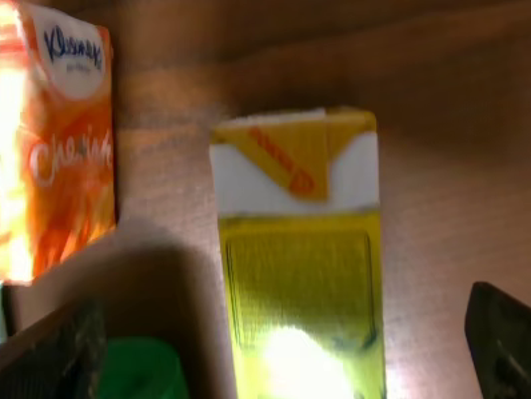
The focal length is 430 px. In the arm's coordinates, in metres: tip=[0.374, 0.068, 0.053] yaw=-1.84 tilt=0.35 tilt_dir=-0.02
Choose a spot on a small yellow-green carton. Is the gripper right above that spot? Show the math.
Small yellow-green carton: at (299, 263)
Spot straight below the gripper: (276, 313)
Error right in the picture ≈ 0.006 m
Error up in the picture ≈ 0.013 m
Picture right, in the arm's axes = (cos(yaw), sin(yaw)) = (cos(-1.84), sin(-1.84)) = (-0.266, -0.964)
Picture up, in the arm's axes = (-sin(yaw), cos(yaw)) = (0.964, -0.266)
Move = error right · picture right + error up · picture up = 0.006 · (-0.266, -0.964) + 0.013 · (0.964, -0.266) = (0.011, -0.009) m
Goal = tip + move = (0.374, 0.068) + (0.011, -0.009) = (0.385, 0.059) m
Length of the move = √(0.011² + (-0.009)²) = 0.014 m
Lined up (within 0.02 m)? 0.014 < 0.02, so yes
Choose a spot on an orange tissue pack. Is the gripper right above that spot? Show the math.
Orange tissue pack: at (26, 131)
Spot straight below the gripper: (276, 313)
Error right in the picture ≈ -0.064 m
Error up in the picture ≈ 0.044 m
Picture right, in the arm's axes = (cos(yaw), sin(yaw)) = (cos(-1.84), sin(-1.84)) = (-0.266, -0.964)
Picture up, in the arm's axes = (-sin(yaw), cos(yaw)) = (0.964, -0.266)
Move = error right · picture right + error up · picture up = -0.064 · (-0.266, -0.964) + 0.044 · (0.964, -0.266) = (0.059, 0.050) m
Goal = tip + move = (0.374, 0.068) + (0.059, 0.050) = (0.433, 0.118) m
Length of the move = √(0.059² + 0.050²) = 0.077 m
Lined up (within 0.02 m)? 0.077 ≥ 0.02, so no
